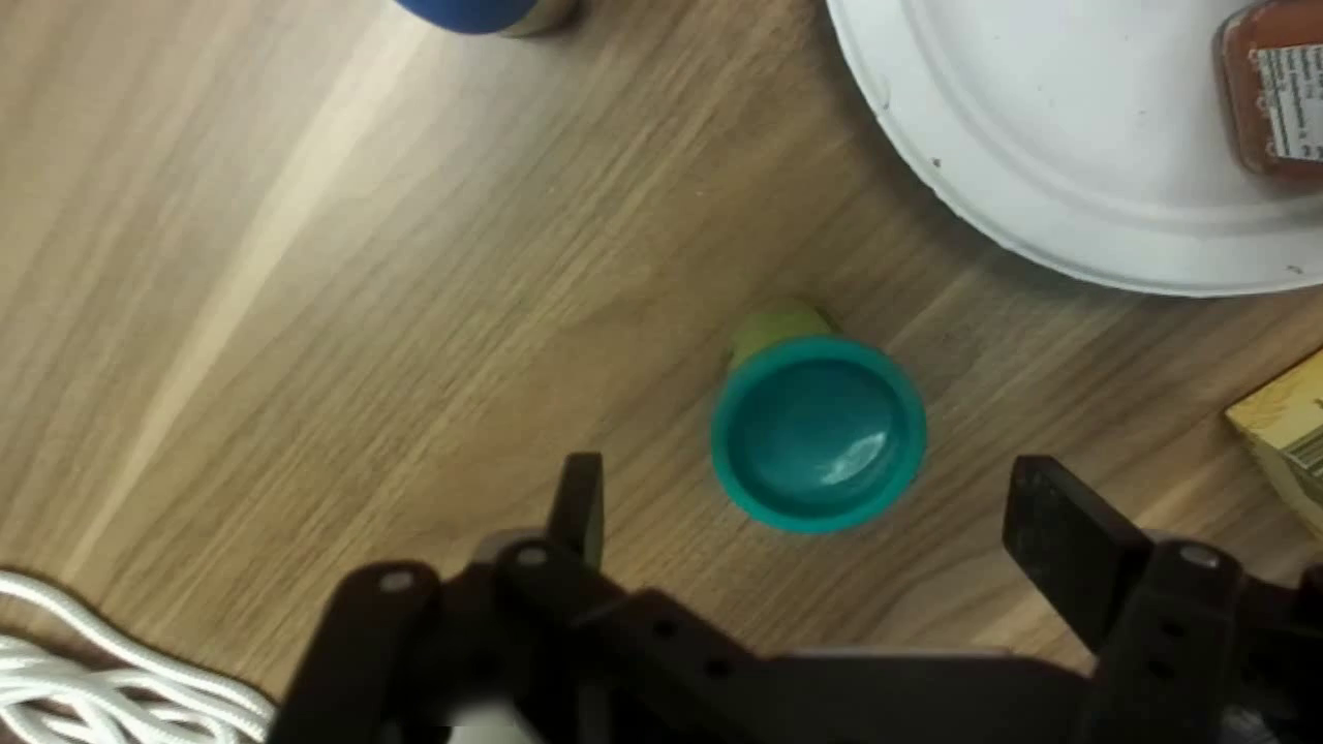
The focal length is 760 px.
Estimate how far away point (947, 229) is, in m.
0.212
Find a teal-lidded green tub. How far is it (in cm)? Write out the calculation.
Pixel: (820, 435)
Edges: (727, 375), (903, 492)
Size in the image = sqrt((903 - 727)^2 + (492 - 375)^2) = 211 px
Actual size ≈ 5.2 cm
Distance = focal length * actual size / size in the image = 760 * 5.2 / 211 = 18.7 cm
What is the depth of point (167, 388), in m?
0.239
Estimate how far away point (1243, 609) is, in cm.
11.0
